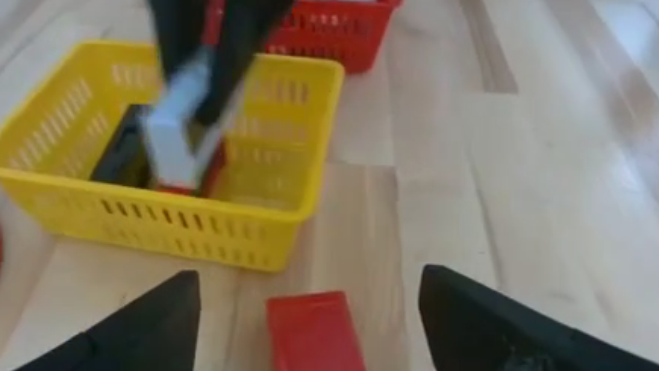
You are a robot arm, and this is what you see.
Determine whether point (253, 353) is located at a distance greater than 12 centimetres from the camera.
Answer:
Yes
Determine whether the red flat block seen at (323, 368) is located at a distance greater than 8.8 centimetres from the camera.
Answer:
Yes
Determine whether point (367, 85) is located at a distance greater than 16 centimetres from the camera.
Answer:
Yes
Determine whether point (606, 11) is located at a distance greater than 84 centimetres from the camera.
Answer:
No
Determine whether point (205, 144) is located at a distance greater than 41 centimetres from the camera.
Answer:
No
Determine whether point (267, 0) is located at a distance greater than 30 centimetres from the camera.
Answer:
No
